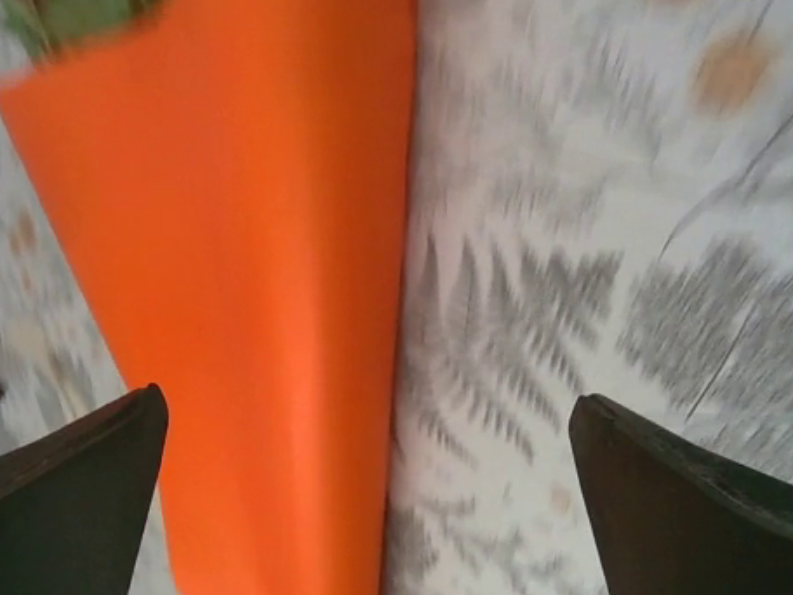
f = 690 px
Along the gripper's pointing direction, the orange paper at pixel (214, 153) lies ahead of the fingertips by 166 mm.
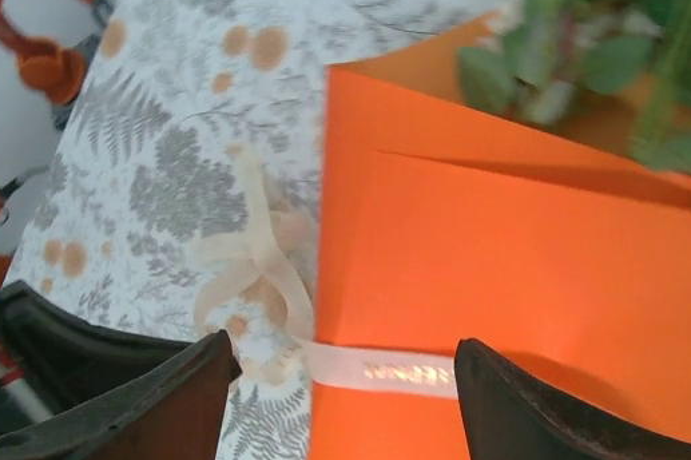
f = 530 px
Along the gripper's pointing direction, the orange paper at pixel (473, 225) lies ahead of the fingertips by 132 mm.
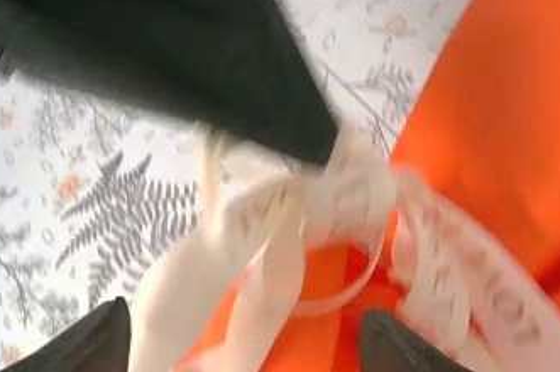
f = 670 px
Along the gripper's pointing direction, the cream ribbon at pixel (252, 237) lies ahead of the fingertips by 27 mm.
